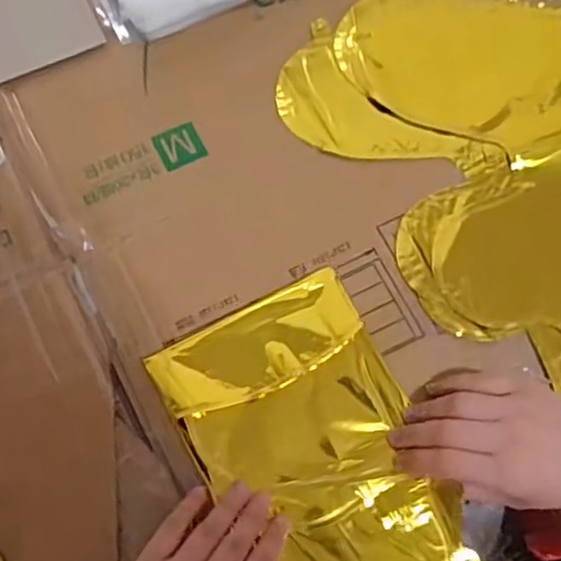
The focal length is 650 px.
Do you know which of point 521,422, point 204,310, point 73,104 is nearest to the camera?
point 521,422

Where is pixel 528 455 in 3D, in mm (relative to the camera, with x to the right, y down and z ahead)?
(145, 103, 372)

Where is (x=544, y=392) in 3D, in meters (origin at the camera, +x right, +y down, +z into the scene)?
(0.162, 0.070, 0.395)

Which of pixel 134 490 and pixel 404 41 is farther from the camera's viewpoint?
pixel 404 41

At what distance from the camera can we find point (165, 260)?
46.3cm

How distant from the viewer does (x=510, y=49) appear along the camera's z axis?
518 mm

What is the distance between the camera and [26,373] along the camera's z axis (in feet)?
1.42

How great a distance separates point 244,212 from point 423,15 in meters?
0.22

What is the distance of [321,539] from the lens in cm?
39.2

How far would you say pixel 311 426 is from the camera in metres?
0.42

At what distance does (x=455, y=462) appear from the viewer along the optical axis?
0.38 meters

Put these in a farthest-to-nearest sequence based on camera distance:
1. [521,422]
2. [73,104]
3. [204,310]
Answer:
[73,104] → [204,310] → [521,422]

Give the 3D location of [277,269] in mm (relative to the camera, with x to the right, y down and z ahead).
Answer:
(-2, -6, 464)

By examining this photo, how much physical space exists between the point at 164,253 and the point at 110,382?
0.10 metres

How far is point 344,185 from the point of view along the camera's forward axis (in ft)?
1.60

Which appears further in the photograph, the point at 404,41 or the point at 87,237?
the point at 404,41

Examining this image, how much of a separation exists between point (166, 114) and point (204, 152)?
1.77 inches

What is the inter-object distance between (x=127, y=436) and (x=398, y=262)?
0.732 ft

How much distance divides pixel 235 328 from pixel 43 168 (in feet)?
0.63

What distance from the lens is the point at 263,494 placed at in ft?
1.31

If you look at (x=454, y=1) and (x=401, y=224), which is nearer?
(x=401, y=224)

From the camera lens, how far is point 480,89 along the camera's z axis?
0.51 m

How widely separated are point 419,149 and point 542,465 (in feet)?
0.80
